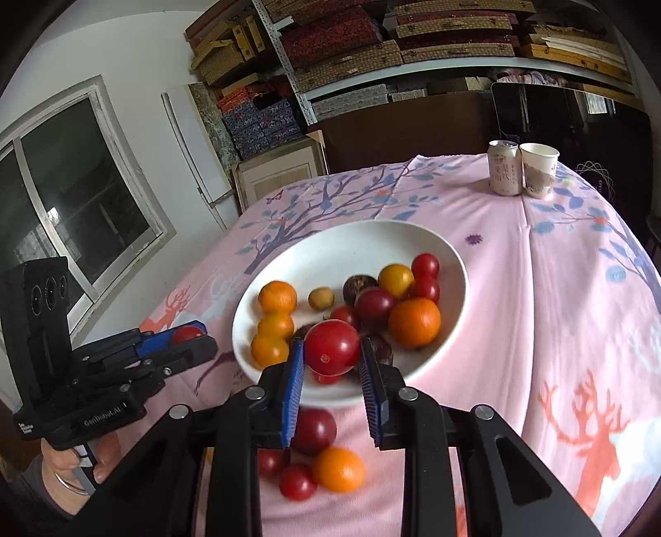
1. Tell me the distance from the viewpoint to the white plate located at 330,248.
35.6 centimeters
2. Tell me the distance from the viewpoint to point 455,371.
18.7 centimeters
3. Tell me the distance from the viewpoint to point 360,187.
55.5 centimeters
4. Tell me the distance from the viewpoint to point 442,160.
53.8 centimeters
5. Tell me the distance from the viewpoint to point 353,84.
94.3 centimeters
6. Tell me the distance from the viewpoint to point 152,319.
41.6 centimeters
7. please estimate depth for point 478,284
24.3 centimeters
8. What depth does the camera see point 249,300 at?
31.1 centimeters
